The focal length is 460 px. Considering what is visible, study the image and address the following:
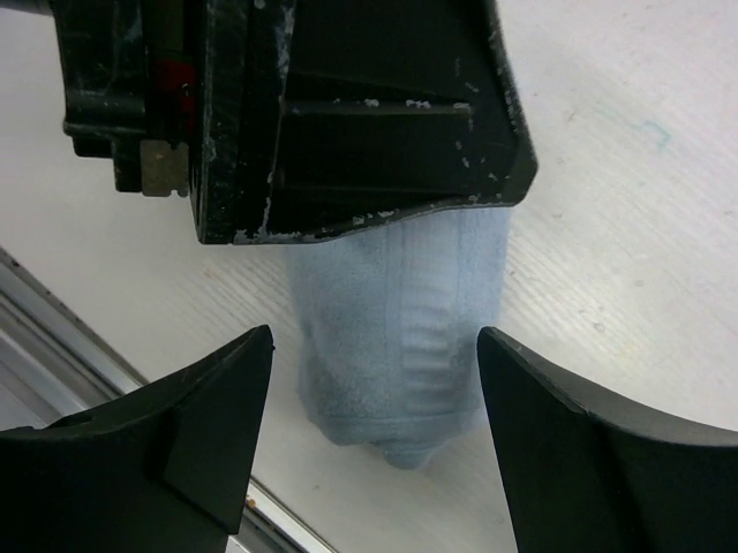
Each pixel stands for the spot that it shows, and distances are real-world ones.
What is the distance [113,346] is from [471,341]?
160 mm

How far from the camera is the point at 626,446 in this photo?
6.1cm

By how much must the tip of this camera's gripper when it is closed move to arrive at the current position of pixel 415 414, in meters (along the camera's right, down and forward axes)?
(0.014, 0.027, 0.007)

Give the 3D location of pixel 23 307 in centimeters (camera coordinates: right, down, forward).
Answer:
(-16.4, 1.1, 20.7)

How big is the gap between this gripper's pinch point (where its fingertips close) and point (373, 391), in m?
0.019

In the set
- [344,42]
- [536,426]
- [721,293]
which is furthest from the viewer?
[721,293]

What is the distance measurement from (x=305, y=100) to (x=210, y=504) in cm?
8.3

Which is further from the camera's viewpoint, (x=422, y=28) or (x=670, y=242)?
(x=670, y=242)

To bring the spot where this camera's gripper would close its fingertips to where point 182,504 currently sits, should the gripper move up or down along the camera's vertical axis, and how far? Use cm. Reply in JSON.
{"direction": "down", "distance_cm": 2.2}

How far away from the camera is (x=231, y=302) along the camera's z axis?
20.1 cm

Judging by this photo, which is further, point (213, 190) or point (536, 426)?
point (536, 426)

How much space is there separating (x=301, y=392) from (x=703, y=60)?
0.720 ft

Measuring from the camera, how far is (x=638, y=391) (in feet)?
0.624

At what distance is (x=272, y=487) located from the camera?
0.657 feet

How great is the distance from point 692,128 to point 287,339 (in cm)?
19.5

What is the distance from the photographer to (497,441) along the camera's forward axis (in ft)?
0.415

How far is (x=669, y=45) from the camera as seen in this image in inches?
7.50

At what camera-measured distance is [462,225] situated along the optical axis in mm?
146

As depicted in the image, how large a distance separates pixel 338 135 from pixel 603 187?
0.152 m

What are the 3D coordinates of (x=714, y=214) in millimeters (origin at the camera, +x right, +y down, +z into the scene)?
(142, -29, 189)

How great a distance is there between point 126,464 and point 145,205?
0.553 feet

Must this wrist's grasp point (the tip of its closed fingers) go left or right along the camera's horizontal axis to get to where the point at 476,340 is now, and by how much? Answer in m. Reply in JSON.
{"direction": "right", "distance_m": 0.035}

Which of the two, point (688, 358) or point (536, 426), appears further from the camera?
point (688, 358)

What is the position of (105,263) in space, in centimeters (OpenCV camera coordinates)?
(-12.5, -0.9, 20.5)

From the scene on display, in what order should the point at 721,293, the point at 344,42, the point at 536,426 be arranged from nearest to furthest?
the point at 344,42, the point at 536,426, the point at 721,293

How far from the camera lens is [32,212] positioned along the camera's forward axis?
0.208 meters

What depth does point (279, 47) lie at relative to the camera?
0.217 feet
